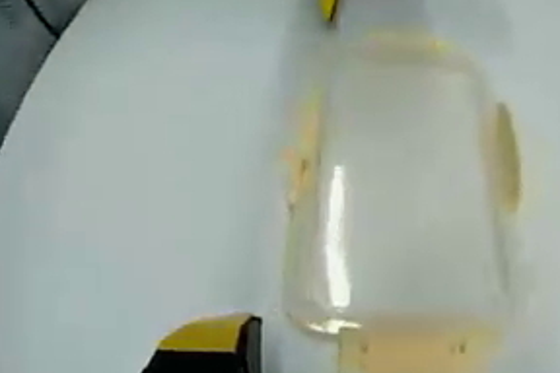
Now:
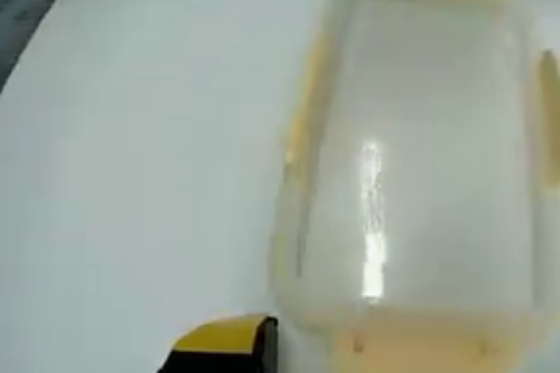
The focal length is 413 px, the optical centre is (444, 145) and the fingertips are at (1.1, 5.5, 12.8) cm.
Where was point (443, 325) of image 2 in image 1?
[426, 327]
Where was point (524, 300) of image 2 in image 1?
[493, 305]
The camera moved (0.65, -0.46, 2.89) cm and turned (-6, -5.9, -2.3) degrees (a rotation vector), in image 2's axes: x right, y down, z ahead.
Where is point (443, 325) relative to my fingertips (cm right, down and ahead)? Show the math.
Same point in image 1: (426, 327)
Lens distortion: too large to triangulate
Depth by eye ≈ 13.9 cm
Right of the camera ≈ 0.0 cm
Down from the camera ≈ 6.5 cm
Offset = (right, down, depth) - fingertips = (0.0, 6.5, 13.9) - (1.1, 5.5, 12.8) = (-1.1, 1.0, 1.1) cm
Between the fingers? maybe
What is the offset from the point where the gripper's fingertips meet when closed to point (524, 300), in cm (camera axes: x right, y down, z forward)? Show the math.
Same point in image 1: (493, 305)
Lens distortion: small
With the camera's turn undone = (493, 305) rotated by (6, 5.9, 2.3) degrees = (529, 262)
Disparity in y = 262 - 300 = -38 px
Pixels from centre = 262 - 145 = 117 px
Depth = (focal length · move down - pixels from centre · move ahead) / disparity = (413 · (-0.46) - 117 · 2.89) / (-38) = (-189.98 - 338.13) / (-38) = -528.11 / (-38) = 13.9 cm
Right of the camera ≈ 2.9 cm
Down from the camera ≈ 5.6 cm
Offset = (right, down, depth) - fingertips = (2.9, 5.6, 13.9) - (1.1, 5.5, 12.8) = (1.8, 0.1, 1.1) cm
Between the fingers? maybe
